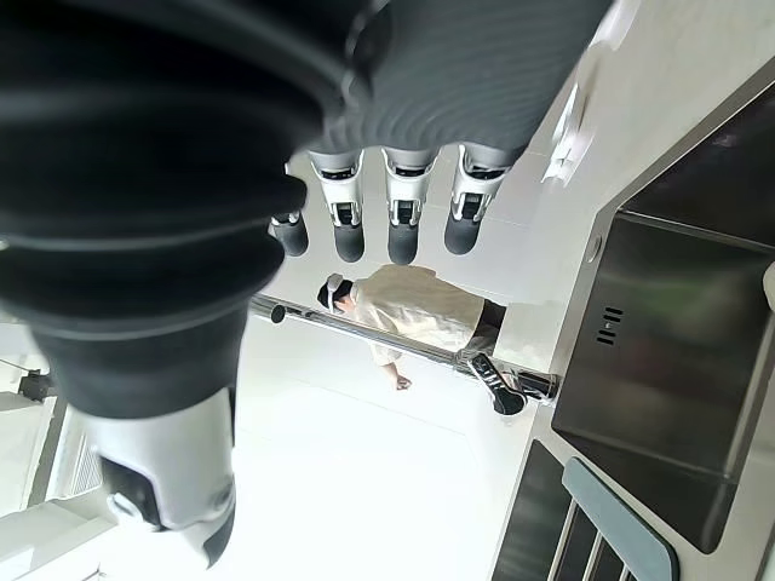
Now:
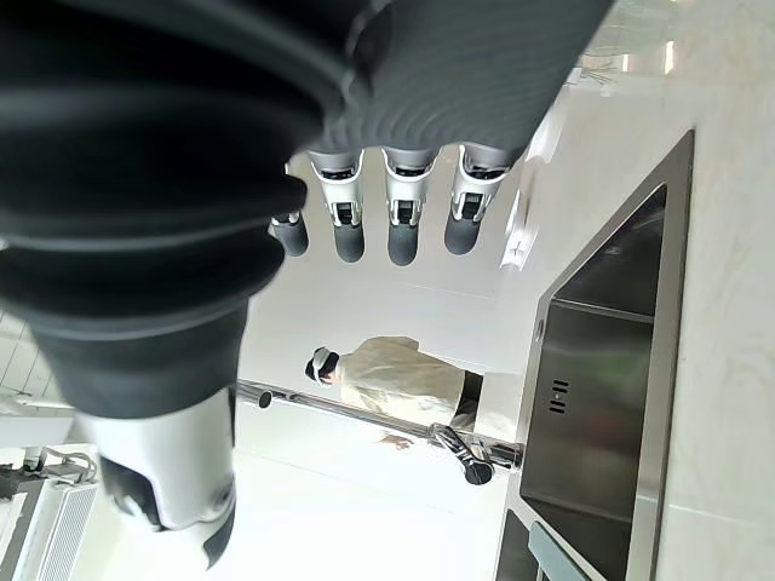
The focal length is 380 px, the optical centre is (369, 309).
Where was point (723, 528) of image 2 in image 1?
out of view
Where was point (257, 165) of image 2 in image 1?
on the gripper
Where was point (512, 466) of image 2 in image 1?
[544, 397]
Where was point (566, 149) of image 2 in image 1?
[646, 28]
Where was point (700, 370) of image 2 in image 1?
out of view
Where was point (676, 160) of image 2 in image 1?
out of view
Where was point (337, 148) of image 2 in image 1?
on the gripper
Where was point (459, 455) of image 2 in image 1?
[491, 384]
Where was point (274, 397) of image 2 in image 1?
[288, 313]
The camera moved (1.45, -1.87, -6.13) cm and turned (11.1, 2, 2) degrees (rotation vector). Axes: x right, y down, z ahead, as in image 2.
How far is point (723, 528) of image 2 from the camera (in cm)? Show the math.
Same point in image 1: out of view, so can't triangulate
Depth by eye ≈ 15.2 cm
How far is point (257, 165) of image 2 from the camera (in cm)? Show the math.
Same point in image 1: it moves with the camera, so can't triangulate
Depth by eye ≈ 5.2 cm
